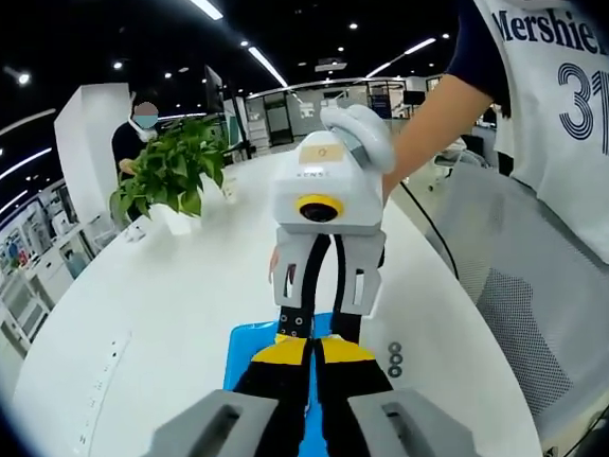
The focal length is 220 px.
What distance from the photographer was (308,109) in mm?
5441

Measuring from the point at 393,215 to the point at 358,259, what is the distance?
38.1 cm

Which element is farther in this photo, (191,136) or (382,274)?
(191,136)

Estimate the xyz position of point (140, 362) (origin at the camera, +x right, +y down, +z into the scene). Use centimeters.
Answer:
(-26.3, 20.6, 23.4)

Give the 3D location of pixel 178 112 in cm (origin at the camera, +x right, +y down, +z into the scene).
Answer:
(-323.7, -299.3, 452.5)

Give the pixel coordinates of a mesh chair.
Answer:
(519, 301)

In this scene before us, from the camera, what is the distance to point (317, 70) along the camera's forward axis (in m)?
4.760

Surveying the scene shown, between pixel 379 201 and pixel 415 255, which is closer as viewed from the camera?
pixel 379 201

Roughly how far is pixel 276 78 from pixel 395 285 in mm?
6038

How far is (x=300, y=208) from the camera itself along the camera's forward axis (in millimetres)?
133

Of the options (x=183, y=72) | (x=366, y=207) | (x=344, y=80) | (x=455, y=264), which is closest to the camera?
(x=366, y=207)

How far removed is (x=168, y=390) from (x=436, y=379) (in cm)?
32.8

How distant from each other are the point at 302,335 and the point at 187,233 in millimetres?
605

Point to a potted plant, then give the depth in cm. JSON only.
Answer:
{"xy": [171, 173], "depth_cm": 48.6}

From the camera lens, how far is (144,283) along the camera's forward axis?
42.8 centimetres

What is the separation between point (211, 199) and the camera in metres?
0.920

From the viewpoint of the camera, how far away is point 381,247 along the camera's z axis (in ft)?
0.531

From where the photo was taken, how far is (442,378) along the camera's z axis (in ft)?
0.542

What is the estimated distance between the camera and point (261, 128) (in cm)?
571.0
